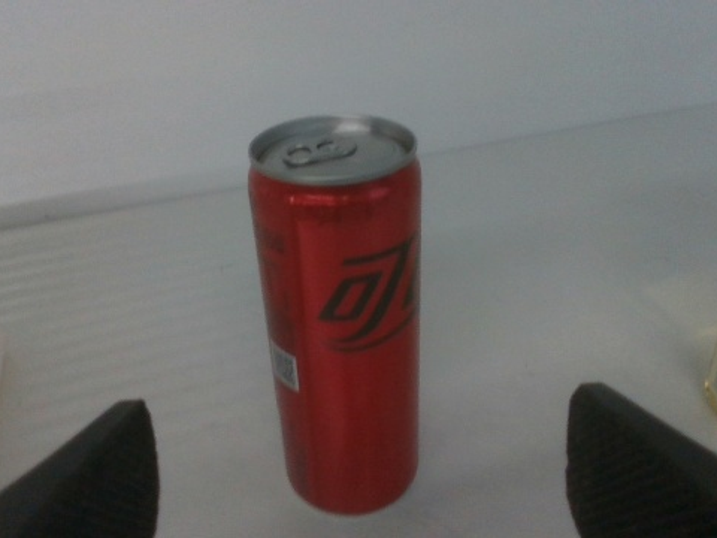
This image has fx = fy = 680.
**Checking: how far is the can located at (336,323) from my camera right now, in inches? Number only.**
8.3

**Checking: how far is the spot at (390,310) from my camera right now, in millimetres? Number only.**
215

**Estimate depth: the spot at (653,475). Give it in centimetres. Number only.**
9.1

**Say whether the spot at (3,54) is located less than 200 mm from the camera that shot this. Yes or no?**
No.

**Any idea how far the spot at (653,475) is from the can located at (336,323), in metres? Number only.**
0.129

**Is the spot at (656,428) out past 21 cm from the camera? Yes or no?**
No.

